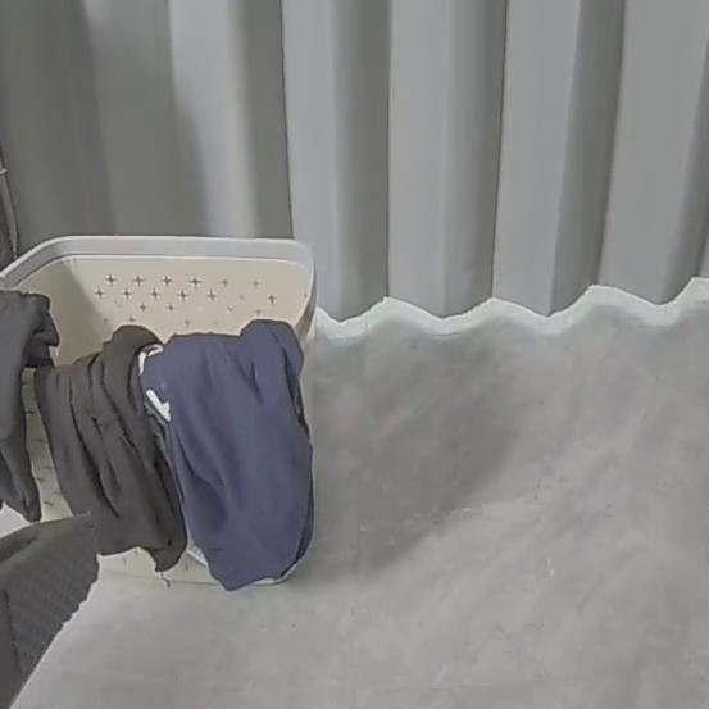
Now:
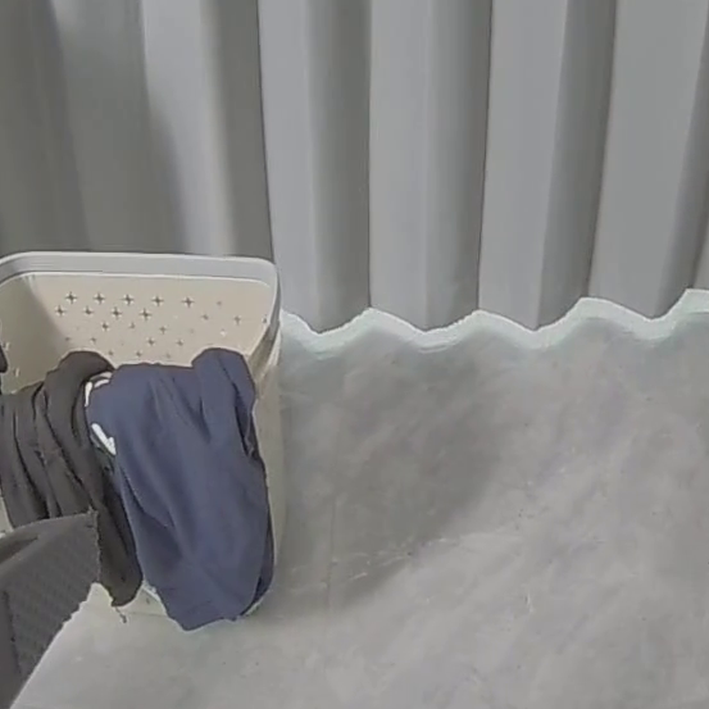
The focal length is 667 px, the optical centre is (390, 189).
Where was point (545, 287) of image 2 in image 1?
[557, 274]
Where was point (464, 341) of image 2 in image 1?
[479, 327]
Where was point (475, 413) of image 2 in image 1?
[491, 393]
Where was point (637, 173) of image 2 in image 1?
[644, 165]
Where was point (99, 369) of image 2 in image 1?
[149, 342]
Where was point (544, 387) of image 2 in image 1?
[556, 369]
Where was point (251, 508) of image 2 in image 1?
[298, 466]
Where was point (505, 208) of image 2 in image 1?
[518, 198]
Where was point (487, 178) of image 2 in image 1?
[501, 170]
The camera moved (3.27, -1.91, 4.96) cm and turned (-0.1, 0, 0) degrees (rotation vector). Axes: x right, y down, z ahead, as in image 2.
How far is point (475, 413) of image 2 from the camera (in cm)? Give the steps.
In image 1: (491, 393)
Lens distortion: too large to triangulate
Depth ≈ 101.4 cm
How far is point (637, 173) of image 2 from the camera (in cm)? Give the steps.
In image 1: (644, 165)
Lens distortion: too large to triangulate
Depth ≈ 115.7 cm
